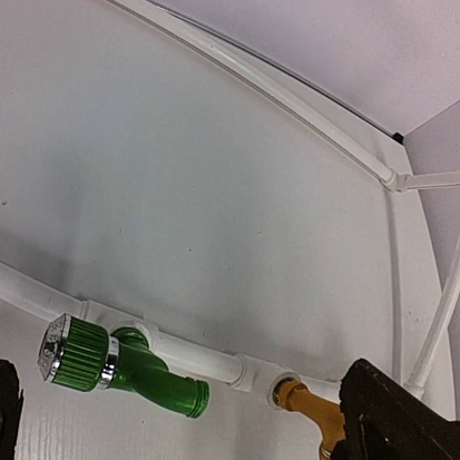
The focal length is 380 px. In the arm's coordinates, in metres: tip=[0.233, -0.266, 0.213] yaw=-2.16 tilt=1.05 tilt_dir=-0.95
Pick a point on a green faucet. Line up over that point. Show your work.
Green faucet: pixel (84, 359)
Where the gripper would land: (80, 378)
Offset right in the image ≈ 0.001 m
Offset up in the image ≈ 0.010 m
Image right, in the arm's axes = (cos(yaw), sin(yaw)) = (cos(-2.16), sin(-2.16)) = (-0.556, -0.831)
Image up, in the arm's axes = (-sin(yaw), cos(yaw)) = (0.831, -0.556)
Move = offset right × image right + offset up × image up = 0.001 × (-0.556, -0.831) + 0.010 × (0.831, -0.556) = (0.008, -0.006) m
New position = tip + move = (0.233, -0.266) + (0.008, -0.006) = (0.241, -0.272) m
Length of the move = √(0.008² + (-0.006)²) = 0.010 m
Lined up to begin with (within 0.02 m)? 0.010 < 0.02, so yes
